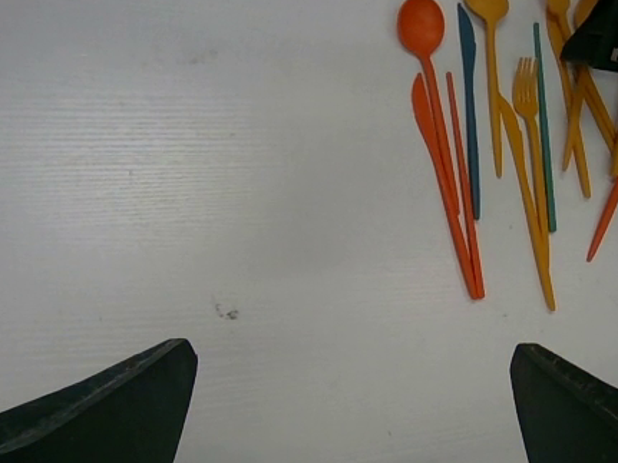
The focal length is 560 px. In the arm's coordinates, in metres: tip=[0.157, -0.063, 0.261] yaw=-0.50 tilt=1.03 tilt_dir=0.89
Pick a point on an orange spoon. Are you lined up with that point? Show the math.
Orange spoon: at (422, 22)
Going straight down, the gripper lands at: (257, 353)
Offset right in the image: about 0.117 m
Offset up in the image: about 0.261 m
Image right, in the arm's axes = (cos(yaw), sin(yaw)) = (cos(-0.50), sin(-0.50)) = (0.878, -0.479)
Image up, in the arm's axes = (-sin(yaw), cos(yaw)) = (0.479, 0.878)
Move = offset right * image right + offset up * image up = 0.117 * (0.878, -0.479) + 0.261 * (0.479, 0.878) = (0.228, 0.173) m
Target = tip + move = (0.157, -0.063) + (0.228, 0.173) = (0.385, 0.110) m
Distance to move = sqrt(0.228^2 + 0.173^2) = 0.286 m
Lined up (within 0.02 m)? 0.286 >= 0.02, so no
